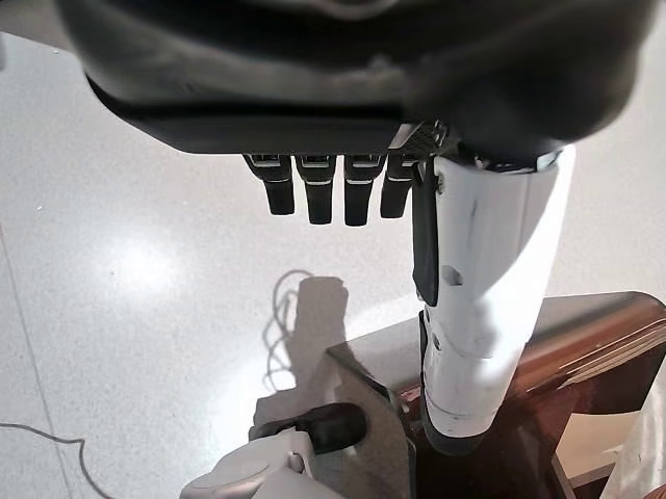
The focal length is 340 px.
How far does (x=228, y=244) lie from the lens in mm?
613

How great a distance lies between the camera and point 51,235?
58.2cm

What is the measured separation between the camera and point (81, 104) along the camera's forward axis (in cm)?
67.9

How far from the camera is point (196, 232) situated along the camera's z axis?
2.020 ft

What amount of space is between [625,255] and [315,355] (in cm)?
69.2

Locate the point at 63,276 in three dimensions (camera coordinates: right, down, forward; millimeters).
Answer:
(-464, 52, 561)

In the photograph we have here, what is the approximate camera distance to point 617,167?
811 mm

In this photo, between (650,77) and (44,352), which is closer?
(44,352)

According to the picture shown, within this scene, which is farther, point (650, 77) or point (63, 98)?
point (650, 77)

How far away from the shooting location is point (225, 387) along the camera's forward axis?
524 millimetres

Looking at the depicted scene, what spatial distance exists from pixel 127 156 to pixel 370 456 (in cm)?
69.3

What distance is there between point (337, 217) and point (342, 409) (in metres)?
0.34

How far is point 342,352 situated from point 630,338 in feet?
1.26

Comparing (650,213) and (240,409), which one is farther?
(650,213)

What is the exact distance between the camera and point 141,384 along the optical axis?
51.5 centimetres

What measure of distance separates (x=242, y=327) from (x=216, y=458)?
7.40 inches

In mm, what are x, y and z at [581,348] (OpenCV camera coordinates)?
(194, 84, 271)

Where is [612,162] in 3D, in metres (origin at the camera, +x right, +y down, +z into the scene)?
(0.658, -0.200, 0.814)

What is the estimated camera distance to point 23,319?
531mm

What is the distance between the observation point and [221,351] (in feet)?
1.78

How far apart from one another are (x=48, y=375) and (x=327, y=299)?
1.445ft
